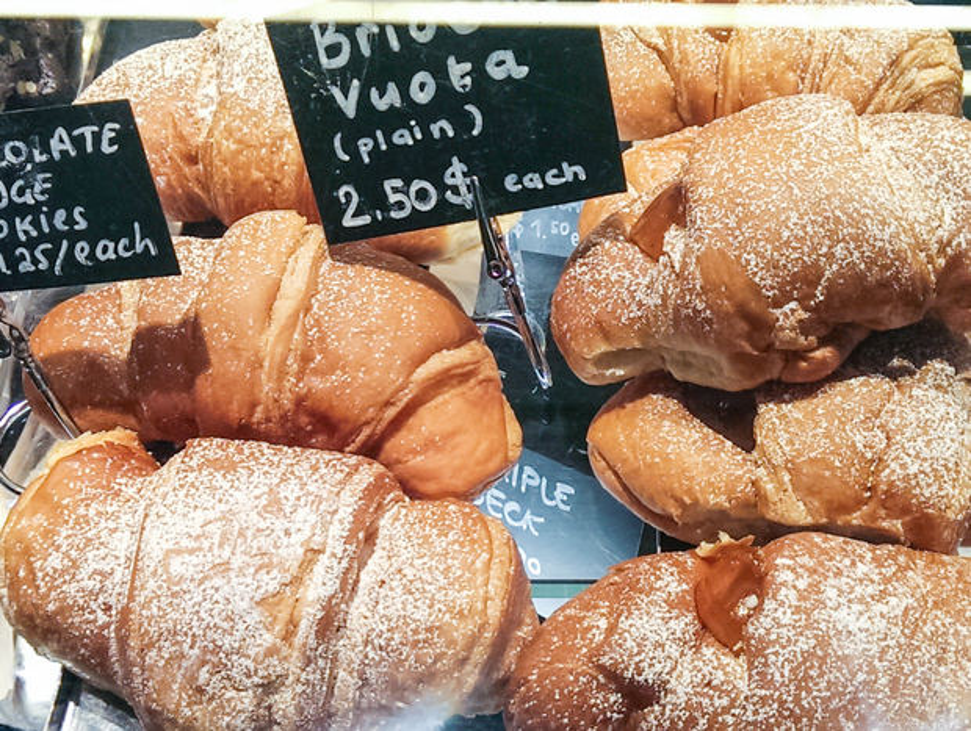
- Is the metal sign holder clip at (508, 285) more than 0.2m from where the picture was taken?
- Yes.
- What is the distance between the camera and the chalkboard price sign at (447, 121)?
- About 0.369m.
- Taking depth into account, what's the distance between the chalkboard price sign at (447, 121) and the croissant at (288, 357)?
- About 0.079m.
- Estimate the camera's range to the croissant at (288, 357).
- About 0.373m.
